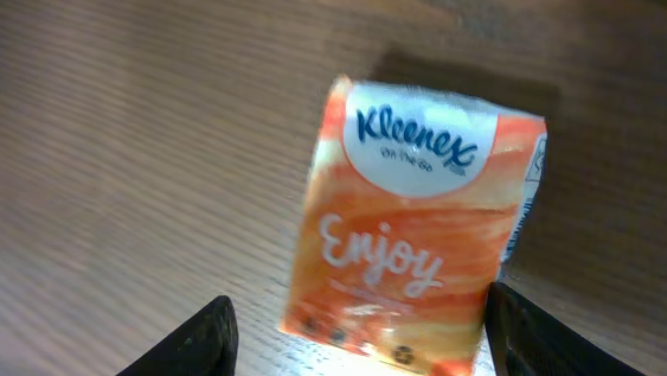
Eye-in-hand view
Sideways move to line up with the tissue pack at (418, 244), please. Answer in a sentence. Seen from the wrist camera, the tissue pack at (418, 244) is offset from the fingertips by 0.6 inches to the right.
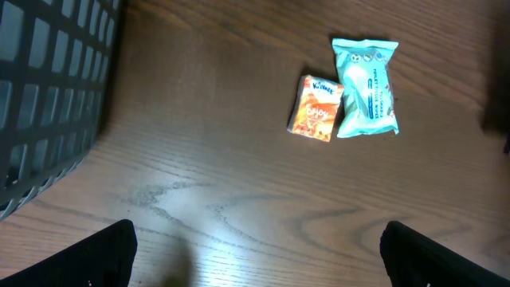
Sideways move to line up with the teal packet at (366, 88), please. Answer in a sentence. Seen from the wrist camera, the teal packet at (366, 88) is offset from the fingertips by 5.2 inches to the right.
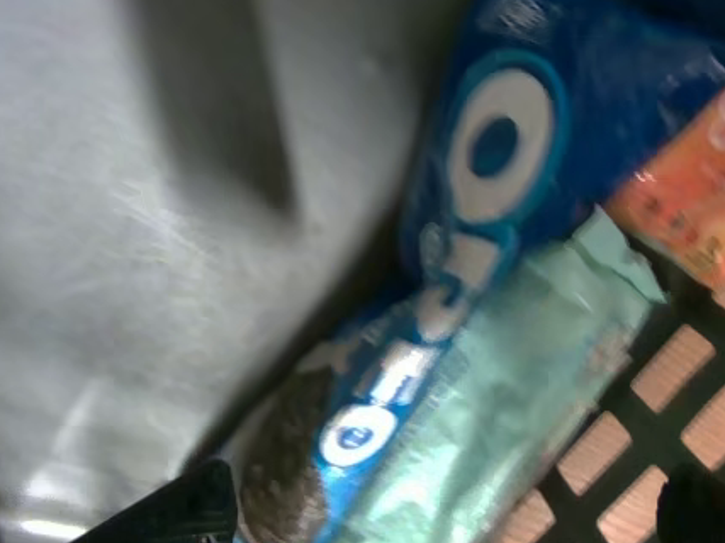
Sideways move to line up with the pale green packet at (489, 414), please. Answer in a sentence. Seen from the wrist camera, the pale green packet at (489, 414) is offset from the fingertips by 0.4 inches to the right.
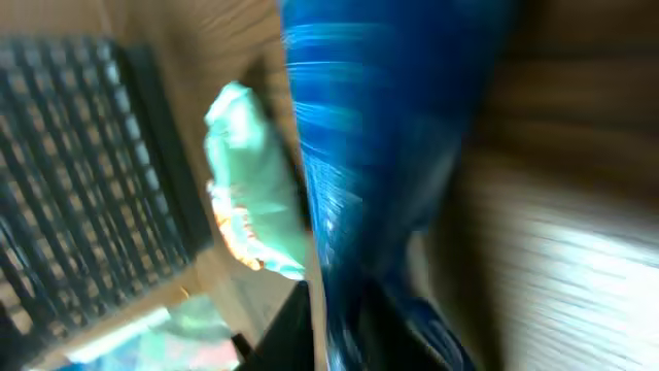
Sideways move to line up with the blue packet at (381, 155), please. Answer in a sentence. Seen from the wrist camera, the blue packet at (381, 155) is offset from the fingertips by 0.5 inches to the right.
